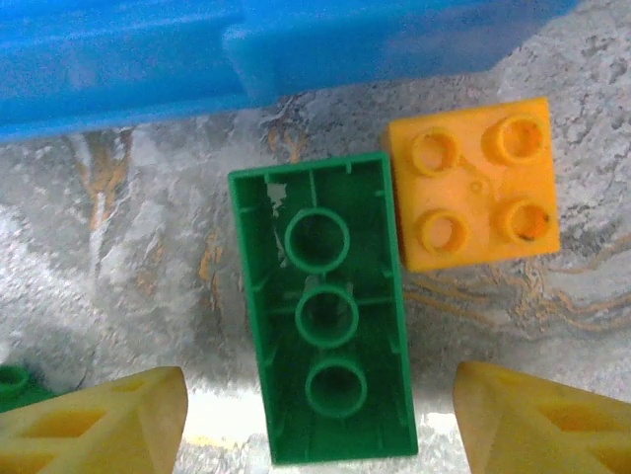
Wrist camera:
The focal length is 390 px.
Tell me the distance from the viewpoint to the square orange-yellow brick seen at (473, 188). In mm, please. No need to be exact. Spell it out. Seventy-nine millimetres.
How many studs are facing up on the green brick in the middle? None, its hollow underside faces up
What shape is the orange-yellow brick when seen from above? roughly square
What is the Euclidean distance between the upturned green brick seen at (326, 316) and the square orange-yellow brick seen at (473, 188), in mm? No need to be exact. Spell it out. Forty-four millimetres.
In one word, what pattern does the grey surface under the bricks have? marbled
